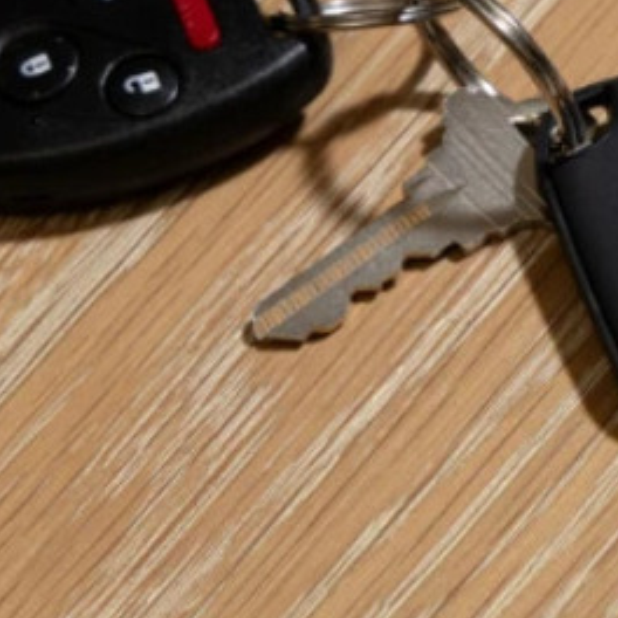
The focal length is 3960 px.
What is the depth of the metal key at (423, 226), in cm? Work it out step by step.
Edges: (522, 103), (303, 342)
Actual span: about 4.9 cm
Span in the image = sqrt((522 - 303)^2 + (342 - 103)^2) = 324 px
Distance from the camera = focal length * actual span / span in the image = 3960 * 4.9 / 324 = 59.9 cm
